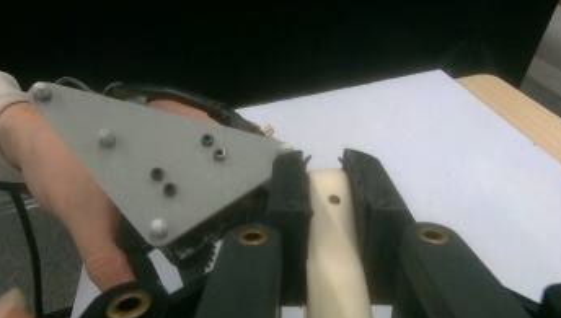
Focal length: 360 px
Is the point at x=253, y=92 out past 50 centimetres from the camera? Yes
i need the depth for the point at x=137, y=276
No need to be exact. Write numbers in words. Sixteen centimetres
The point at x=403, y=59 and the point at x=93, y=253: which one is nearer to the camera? The point at x=93, y=253
